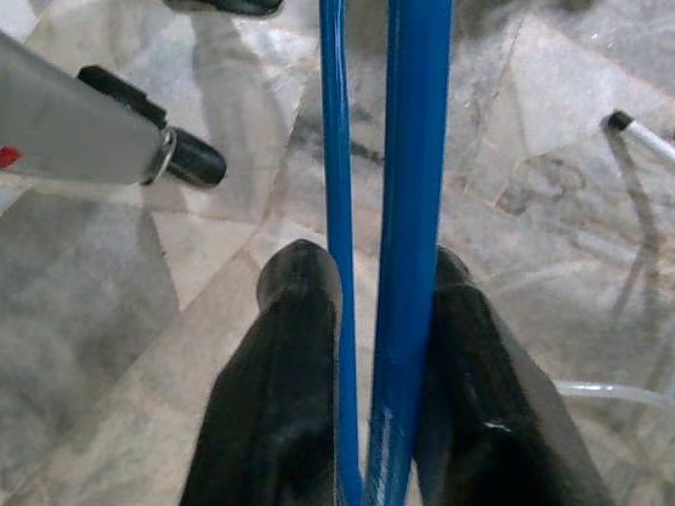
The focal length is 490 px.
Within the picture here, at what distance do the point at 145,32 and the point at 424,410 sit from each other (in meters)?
0.78

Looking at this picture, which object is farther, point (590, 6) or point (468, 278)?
point (590, 6)

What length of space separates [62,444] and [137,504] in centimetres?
15.5

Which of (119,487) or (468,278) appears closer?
(468,278)

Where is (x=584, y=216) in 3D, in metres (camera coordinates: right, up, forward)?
(0.409, 0.060, 0.826)

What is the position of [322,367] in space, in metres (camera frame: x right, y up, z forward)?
(-0.002, -0.014, 0.062)

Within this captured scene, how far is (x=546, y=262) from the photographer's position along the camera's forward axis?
2.719ft

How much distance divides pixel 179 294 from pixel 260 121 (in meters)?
0.29

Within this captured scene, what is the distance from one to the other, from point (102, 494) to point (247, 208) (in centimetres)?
52.1

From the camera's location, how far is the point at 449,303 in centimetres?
7.4

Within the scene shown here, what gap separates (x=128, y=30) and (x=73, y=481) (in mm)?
705

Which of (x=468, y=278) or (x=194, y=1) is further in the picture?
(x=194, y=1)

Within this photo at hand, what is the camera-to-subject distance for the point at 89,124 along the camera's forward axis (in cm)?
31.3

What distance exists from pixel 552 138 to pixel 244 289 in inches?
21.65

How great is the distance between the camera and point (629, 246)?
0.84 metres

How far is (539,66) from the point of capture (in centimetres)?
78.6

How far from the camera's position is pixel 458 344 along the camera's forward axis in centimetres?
6.7

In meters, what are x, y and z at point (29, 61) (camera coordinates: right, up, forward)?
(-0.165, 0.103, 0.259)

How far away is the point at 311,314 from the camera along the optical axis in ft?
0.24

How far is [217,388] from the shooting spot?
0.210 feet

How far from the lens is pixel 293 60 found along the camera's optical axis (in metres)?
0.74
